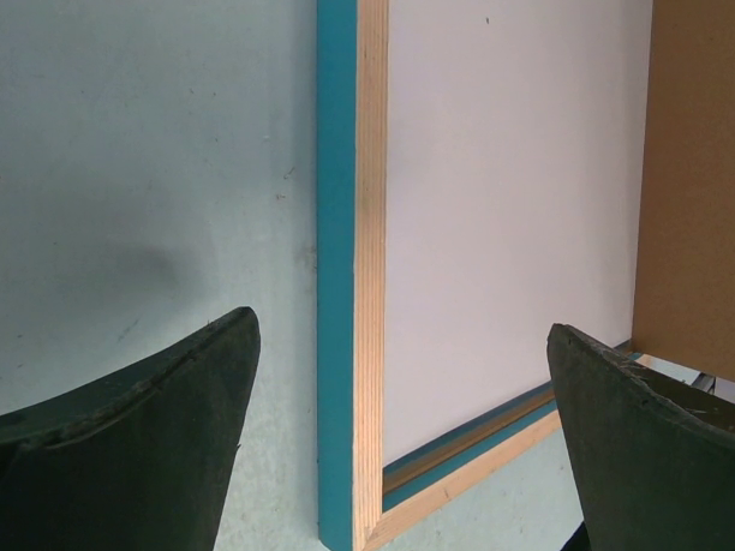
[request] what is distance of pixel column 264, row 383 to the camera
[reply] 18.2 centimetres
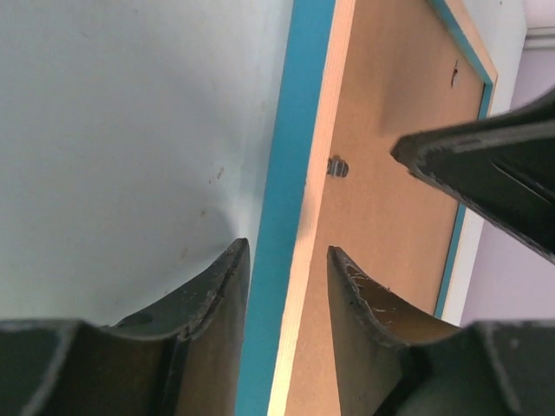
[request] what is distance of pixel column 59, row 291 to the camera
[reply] 10.4 centimetres
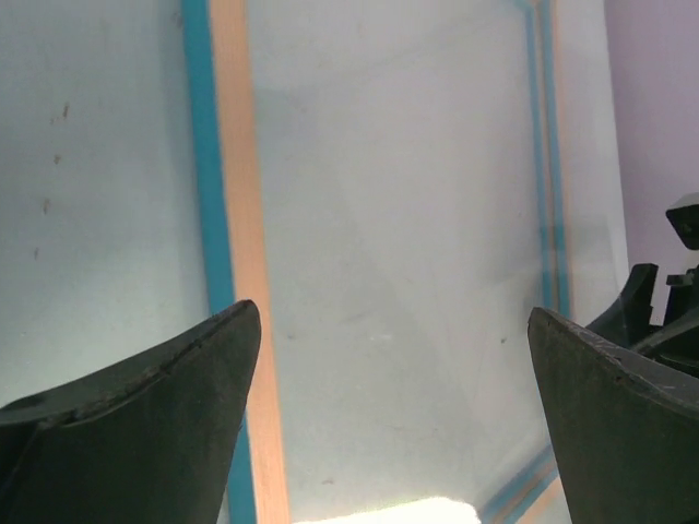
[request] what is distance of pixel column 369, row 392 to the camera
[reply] 25.2 centimetres
